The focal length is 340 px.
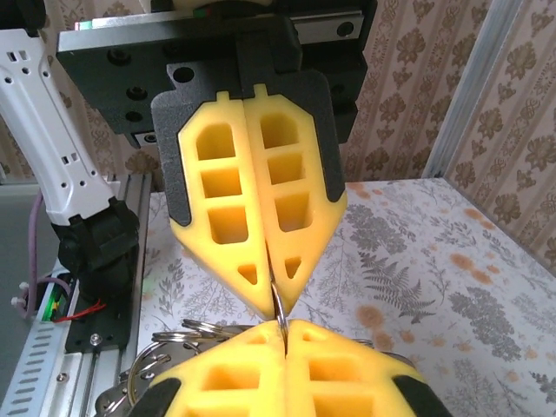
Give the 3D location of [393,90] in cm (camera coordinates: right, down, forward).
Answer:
(25.6, -26.7, 76.7)

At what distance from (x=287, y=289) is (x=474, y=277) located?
1.981ft

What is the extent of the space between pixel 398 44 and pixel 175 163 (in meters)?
0.746

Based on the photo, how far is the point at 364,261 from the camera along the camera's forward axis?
591mm

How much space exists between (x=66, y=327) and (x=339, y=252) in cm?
42.4

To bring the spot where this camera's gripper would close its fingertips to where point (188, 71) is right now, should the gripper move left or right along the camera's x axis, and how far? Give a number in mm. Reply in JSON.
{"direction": "left", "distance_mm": 30}

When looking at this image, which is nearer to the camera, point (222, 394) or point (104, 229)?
point (222, 394)

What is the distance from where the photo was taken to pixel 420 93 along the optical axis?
2.583 ft

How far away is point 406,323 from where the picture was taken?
1.622ft

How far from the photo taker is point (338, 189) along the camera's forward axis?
0.098m

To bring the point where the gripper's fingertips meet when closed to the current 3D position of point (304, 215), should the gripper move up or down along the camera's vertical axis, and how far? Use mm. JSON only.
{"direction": "up", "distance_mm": 33}

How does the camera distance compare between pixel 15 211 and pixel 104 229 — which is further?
pixel 15 211

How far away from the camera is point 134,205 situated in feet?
2.114

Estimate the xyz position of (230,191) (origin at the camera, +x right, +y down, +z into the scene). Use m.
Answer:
(-0.015, -0.005, 0.101)

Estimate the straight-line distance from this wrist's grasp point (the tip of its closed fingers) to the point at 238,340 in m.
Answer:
0.019

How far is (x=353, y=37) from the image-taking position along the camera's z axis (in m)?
0.123

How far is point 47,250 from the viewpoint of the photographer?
0.539 meters

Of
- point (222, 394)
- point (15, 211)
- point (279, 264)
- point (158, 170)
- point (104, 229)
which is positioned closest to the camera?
point (222, 394)

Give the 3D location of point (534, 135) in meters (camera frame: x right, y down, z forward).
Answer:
(0.511, -0.145, 0.674)

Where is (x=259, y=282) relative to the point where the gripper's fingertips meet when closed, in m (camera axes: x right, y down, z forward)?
(-0.007, -0.015, 0.001)

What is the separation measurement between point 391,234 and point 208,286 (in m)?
0.362

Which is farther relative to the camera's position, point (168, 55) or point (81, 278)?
point (81, 278)

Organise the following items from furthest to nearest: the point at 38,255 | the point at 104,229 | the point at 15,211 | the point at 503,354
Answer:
the point at 15,211, the point at 38,255, the point at 503,354, the point at 104,229

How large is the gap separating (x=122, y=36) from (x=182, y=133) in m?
0.034

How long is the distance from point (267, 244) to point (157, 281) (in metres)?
0.463

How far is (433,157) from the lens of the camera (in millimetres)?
902

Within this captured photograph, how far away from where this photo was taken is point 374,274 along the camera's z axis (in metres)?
0.568
